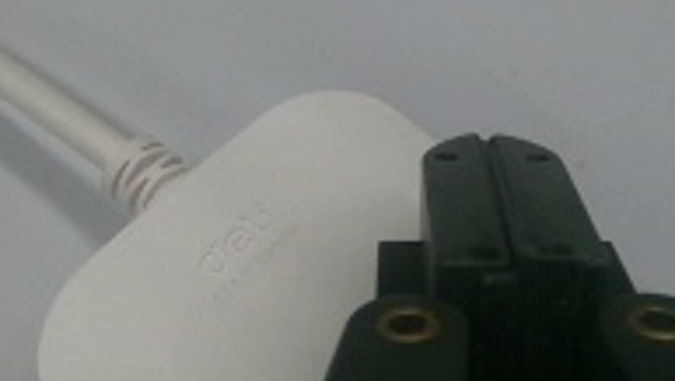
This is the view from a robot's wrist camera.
camera-to-point at [498, 246] distance: 7.5 centimetres
camera-to-point at [522, 214] distance: 7.9 centimetres
camera-to-point at [445, 15] distance: 17.3 centimetres
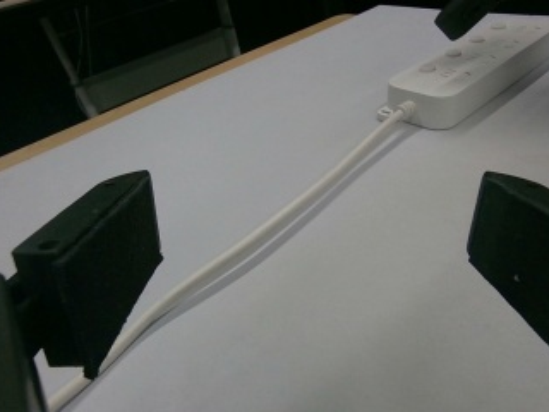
camera-to-point at [127, 361] distance: 20.1 centimetres
camera-to-point at [222, 294] distance: 22.4 centimetres
camera-to-point at [203, 47] distance: 163.3 centimetres
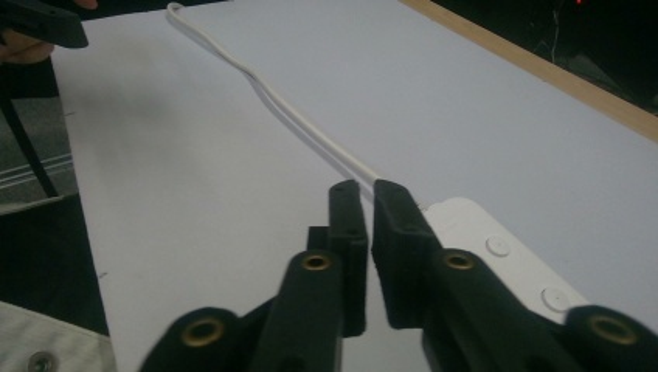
camera-to-point at [388, 37] distance: 46.9 centimetres
camera-to-point at [457, 166] distance: 30.7 centimetres
camera-to-point at [190, 65] distance: 39.1 centimetres
